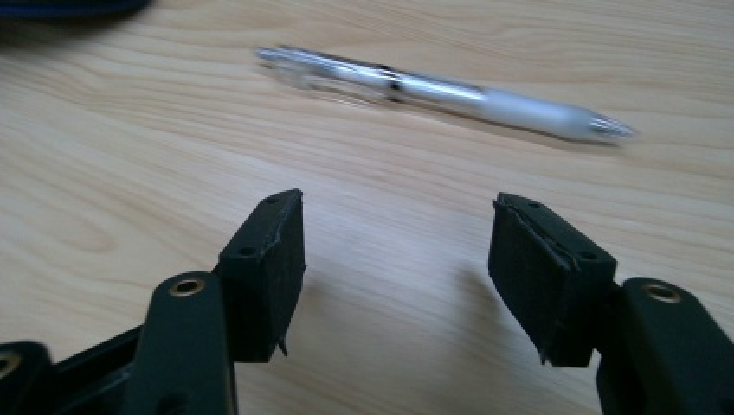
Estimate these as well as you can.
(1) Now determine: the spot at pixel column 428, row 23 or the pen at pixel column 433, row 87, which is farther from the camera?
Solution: the spot at pixel column 428, row 23
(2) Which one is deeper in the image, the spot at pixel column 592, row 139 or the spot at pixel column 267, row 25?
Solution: the spot at pixel column 267, row 25
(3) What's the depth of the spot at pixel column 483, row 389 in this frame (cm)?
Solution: roughly 9.8 centimeters
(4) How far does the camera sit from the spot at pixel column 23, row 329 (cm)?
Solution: roughly 10.7 centimeters
